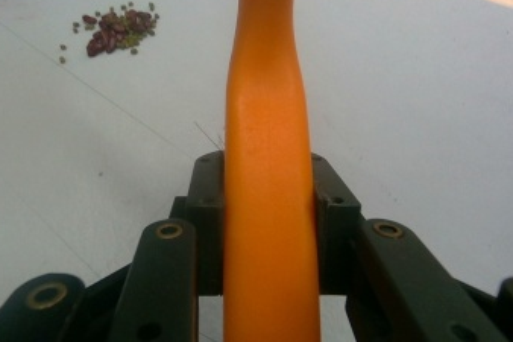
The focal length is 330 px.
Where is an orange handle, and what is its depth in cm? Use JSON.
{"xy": [270, 288], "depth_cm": 7.3}
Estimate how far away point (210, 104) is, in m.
0.25
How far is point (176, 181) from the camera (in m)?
0.22
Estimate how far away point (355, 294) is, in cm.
7.4
